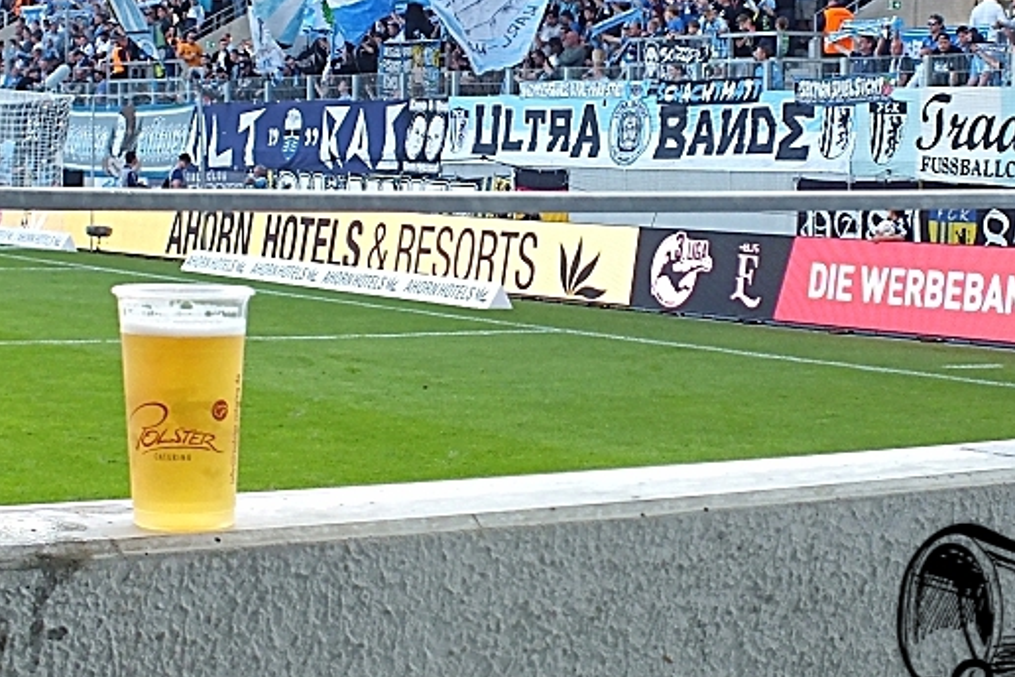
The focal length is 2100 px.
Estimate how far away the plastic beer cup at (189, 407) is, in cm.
287.7
